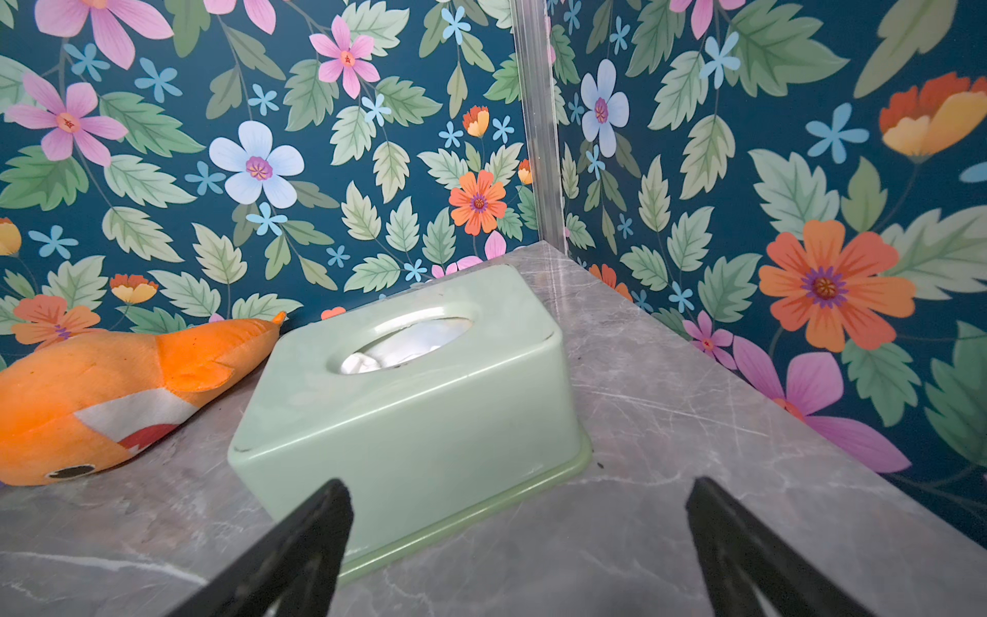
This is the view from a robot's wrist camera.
How far does the arm still need to advance before the fingertips are even with the orange plush at (107, 395)?
A: 5.5 inches
B: 2.8 inches
Answer: A
Should the TCP slide left or right to align with the sage-green tissue box at (416, 385)?
A: left
B: right
Answer: A
need to line the fingers up with the orange plush at (107, 395), which way, left or right?
A: left
B: right
Answer: A
What forward advance puts the fingertips level with the sage-green tissue box at (416, 385)?
A: 5.4 inches
B: 3.0 inches
Answer: B
